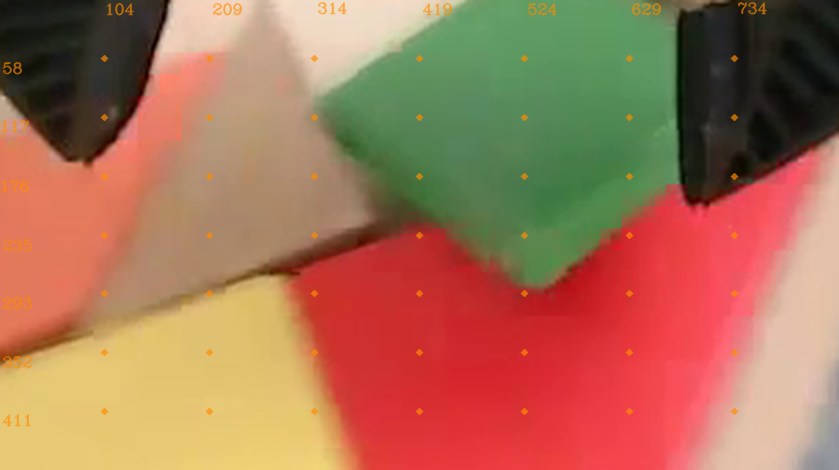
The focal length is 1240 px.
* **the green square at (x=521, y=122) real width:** 4cm.
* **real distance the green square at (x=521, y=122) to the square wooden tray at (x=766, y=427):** 4cm.
